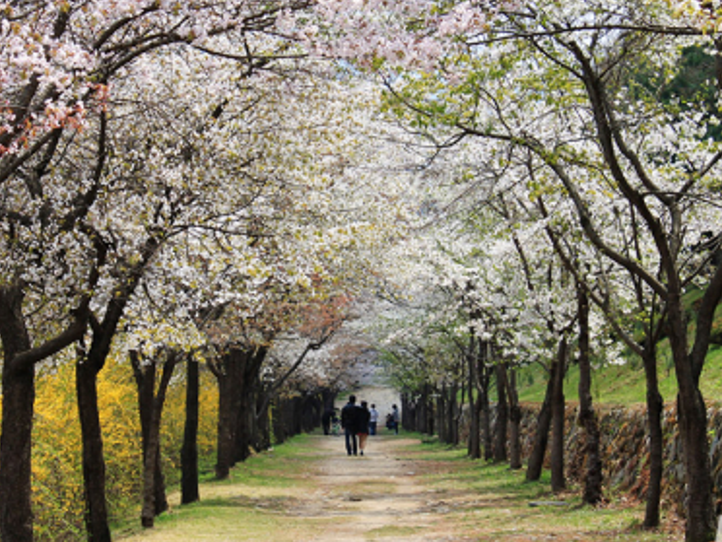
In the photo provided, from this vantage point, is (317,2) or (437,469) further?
(437,469)

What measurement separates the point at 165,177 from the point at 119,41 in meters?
2.21

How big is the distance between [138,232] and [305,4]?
161 inches

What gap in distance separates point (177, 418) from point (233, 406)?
4291 mm

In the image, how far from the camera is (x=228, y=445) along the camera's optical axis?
997 inches

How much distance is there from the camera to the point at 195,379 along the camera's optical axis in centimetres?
2104

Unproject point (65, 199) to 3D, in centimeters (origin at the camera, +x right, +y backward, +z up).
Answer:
(-305, -1087, 74)

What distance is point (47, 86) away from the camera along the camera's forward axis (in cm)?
787

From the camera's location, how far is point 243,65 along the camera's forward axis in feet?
38.4

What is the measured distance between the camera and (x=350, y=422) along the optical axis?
36.3 meters

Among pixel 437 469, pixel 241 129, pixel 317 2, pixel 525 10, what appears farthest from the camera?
pixel 437 469

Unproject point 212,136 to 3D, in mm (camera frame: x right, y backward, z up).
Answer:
(-1658, -11762, 1495)

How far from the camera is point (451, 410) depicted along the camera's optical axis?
4337 centimetres

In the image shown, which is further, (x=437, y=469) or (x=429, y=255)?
(x=437, y=469)

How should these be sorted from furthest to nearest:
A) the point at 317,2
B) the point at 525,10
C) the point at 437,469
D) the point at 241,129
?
the point at 437,469 → the point at 241,129 → the point at 525,10 → the point at 317,2

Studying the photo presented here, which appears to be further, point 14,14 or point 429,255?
point 429,255

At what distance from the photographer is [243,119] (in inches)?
520

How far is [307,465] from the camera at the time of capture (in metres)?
33.5

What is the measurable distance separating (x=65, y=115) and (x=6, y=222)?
461cm

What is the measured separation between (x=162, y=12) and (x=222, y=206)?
4.33 metres

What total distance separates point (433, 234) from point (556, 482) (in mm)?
6861

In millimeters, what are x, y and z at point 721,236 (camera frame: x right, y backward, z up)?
(4988, -14596, 484)

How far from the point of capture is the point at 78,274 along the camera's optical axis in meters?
10.8
